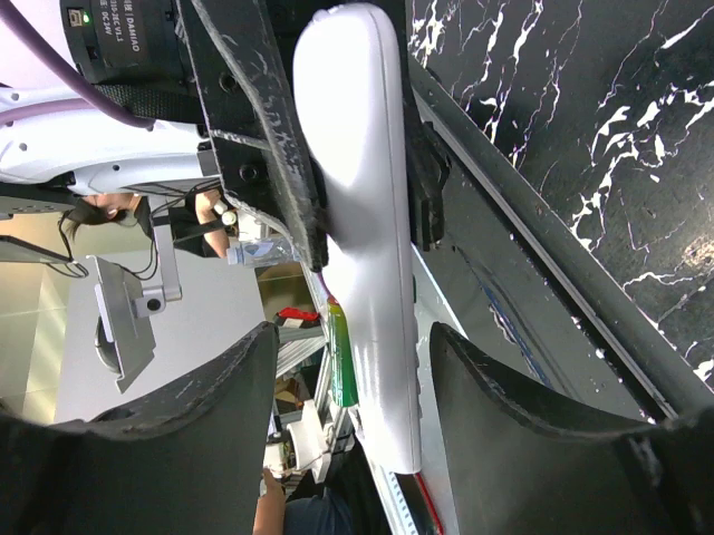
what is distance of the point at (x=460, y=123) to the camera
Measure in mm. 410
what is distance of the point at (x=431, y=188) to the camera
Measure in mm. 98
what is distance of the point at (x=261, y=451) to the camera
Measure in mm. 117
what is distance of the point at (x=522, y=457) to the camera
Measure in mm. 64
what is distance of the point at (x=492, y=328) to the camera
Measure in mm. 396
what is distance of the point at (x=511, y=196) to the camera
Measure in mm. 359
